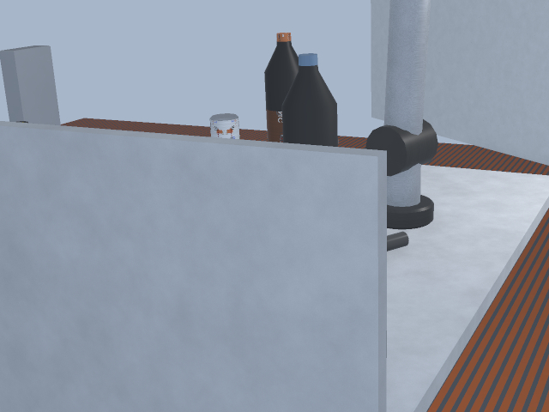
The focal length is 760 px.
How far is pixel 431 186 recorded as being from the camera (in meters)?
1.550

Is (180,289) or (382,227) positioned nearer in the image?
(382,227)

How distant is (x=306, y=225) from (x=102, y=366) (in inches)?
12.30

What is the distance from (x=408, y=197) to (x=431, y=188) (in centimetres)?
24.0

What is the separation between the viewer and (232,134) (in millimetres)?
1722

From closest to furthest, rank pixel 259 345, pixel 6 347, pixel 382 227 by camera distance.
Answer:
pixel 382 227, pixel 259 345, pixel 6 347

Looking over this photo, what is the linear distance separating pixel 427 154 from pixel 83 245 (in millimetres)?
723

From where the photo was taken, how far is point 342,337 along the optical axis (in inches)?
25.41

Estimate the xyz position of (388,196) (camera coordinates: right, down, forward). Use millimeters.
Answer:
(200, -16, 1327)

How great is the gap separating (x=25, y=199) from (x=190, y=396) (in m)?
0.266

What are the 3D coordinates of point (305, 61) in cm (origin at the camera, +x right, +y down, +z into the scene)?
(4.8, -22.3, 116.6)

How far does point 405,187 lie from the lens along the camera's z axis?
130.8 centimetres

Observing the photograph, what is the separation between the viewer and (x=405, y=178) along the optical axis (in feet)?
4.275

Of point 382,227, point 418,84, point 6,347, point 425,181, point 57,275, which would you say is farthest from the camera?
point 425,181

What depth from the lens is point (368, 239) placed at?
0.606 metres

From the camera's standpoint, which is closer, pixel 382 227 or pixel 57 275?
pixel 382 227

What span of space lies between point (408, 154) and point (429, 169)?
43.2 centimetres

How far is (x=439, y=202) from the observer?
4.754ft

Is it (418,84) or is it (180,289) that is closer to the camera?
(180,289)

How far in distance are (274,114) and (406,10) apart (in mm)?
448

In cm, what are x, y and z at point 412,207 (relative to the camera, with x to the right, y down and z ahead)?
(23.9, 0.2, 131.4)

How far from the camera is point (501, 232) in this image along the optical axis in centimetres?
127.6

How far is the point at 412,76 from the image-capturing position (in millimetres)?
1246
